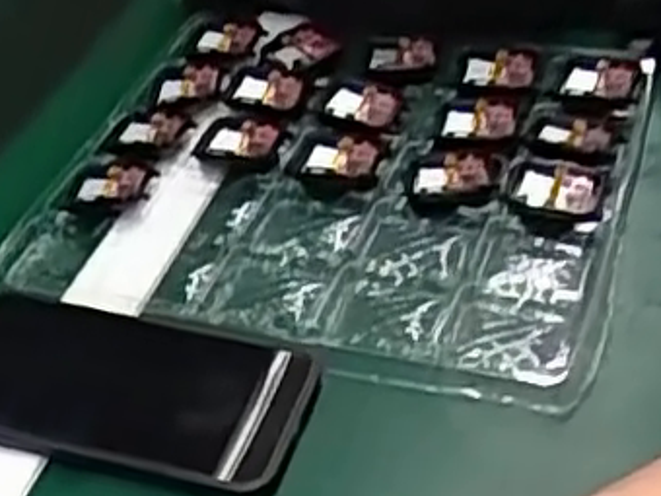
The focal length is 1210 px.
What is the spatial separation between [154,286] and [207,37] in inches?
8.41

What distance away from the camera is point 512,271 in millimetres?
553

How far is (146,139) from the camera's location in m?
0.648

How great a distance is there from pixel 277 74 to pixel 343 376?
22.5cm

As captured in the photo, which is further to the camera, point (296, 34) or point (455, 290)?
point (296, 34)

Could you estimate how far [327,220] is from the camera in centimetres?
59.2

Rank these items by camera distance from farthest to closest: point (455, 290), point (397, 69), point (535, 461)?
point (397, 69) → point (455, 290) → point (535, 461)

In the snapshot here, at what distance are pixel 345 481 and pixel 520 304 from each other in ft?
0.361

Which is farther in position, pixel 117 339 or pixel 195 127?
pixel 195 127

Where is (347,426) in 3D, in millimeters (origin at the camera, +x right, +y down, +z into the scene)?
(7, 77, 516)

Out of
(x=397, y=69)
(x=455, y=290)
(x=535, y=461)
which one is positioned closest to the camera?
(x=535, y=461)

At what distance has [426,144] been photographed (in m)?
0.624

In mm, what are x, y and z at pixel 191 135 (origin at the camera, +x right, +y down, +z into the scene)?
(-75, -60, 646)

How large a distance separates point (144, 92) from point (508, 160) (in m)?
0.214

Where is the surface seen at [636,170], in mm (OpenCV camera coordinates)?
(153, -39, 609)

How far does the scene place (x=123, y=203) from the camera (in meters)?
0.606

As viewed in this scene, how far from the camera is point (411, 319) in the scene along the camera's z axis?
0.533 meters

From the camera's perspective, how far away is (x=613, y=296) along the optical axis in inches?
21.17

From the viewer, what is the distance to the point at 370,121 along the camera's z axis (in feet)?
2.102

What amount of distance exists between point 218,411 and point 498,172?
197 mm

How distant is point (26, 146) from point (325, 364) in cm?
36.5

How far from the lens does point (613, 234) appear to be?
1.845ft

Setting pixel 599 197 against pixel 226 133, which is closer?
pixel 599 197
